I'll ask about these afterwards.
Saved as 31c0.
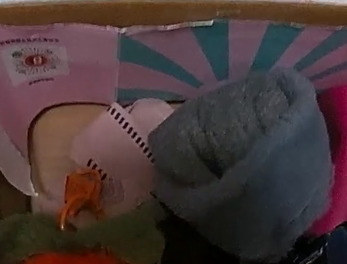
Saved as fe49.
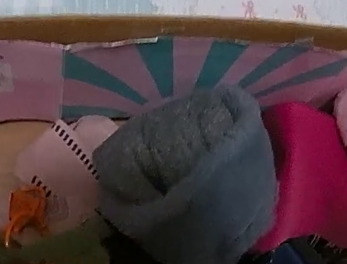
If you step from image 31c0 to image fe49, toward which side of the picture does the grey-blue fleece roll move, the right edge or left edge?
Left edge

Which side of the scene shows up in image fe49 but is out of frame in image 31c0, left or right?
Right

